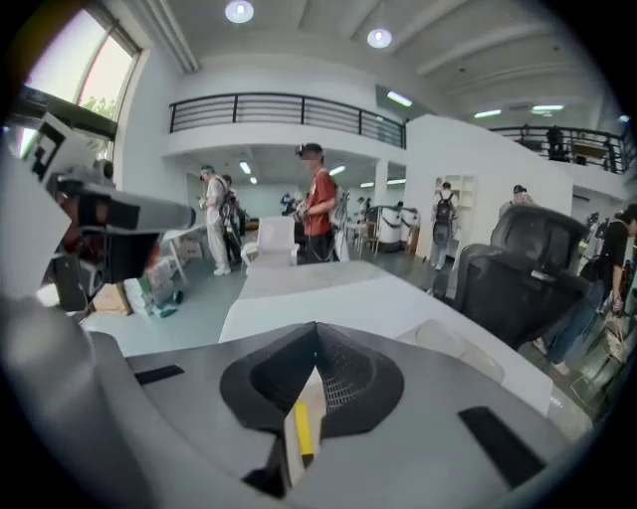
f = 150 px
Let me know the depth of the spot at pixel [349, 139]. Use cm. about 291.2 cm
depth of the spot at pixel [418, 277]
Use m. about 2.085 m
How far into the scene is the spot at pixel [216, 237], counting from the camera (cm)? about 204.9 cm
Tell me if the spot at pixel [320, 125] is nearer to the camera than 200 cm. nope
